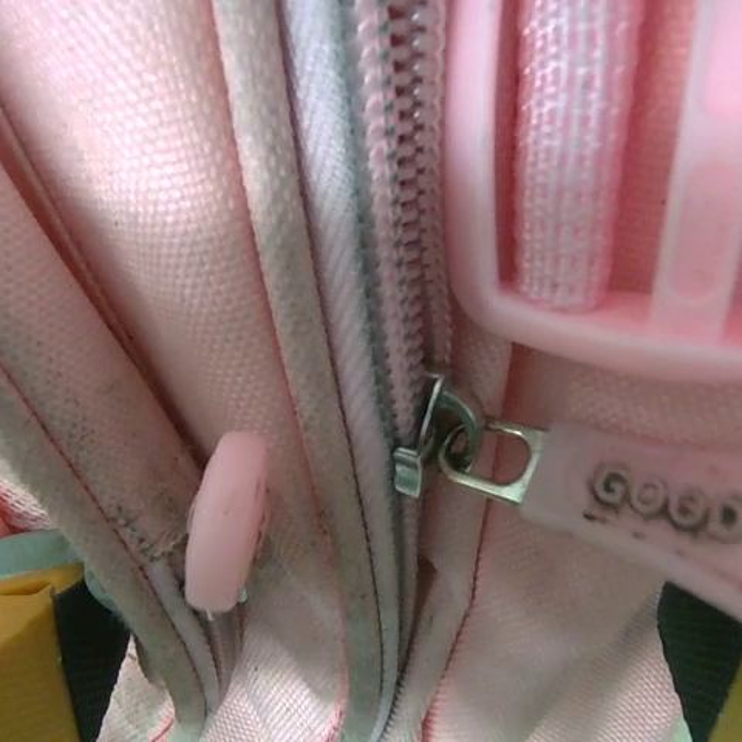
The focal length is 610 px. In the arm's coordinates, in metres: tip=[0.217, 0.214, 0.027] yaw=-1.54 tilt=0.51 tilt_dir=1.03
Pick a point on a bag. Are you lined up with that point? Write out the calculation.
Bag: pixel (370, 235)
Going straight down, the gripper lands at: (396, 586)
Error right in the image ≈ 0.007 m, after correcting for the viewing angle (in raw pixels, the point is left of the landing spot)
Error up in the image ≈ 0.052 m
Image right, in the arm's axes = (cos(yaw), sin(yaw)) = (cos(-1.54), sin(-1.54)) = (0.031, -1.000)
Image up, in the arm's axes = (-sin(yaw), cos(yaw)) = (1.000, 0.031)
Move = error right × image right + error up × image up = 0.007 × (0.031, -1.000) + 0.052 × (1.000, 0.031) = (0.052, -0.005) m
New position = tip + move = (0.217, 0.214) + (0.052, -0.005) = (0.269, 0.209) m
Length of the move = √(0.052² + (-0.005)²) = 0.052 m
Lined up (within 0.02 m)? 0.052 ≥ 0.02, so no
